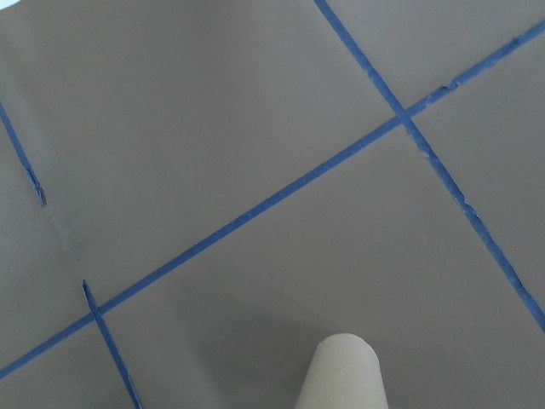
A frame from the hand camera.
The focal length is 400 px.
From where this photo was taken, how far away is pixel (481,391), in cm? 36.7
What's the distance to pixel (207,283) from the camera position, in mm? 432
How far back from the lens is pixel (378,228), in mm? 399
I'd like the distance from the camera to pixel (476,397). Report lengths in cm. 36.8
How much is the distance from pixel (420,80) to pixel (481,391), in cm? 30.2
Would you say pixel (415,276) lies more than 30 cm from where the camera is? Yes
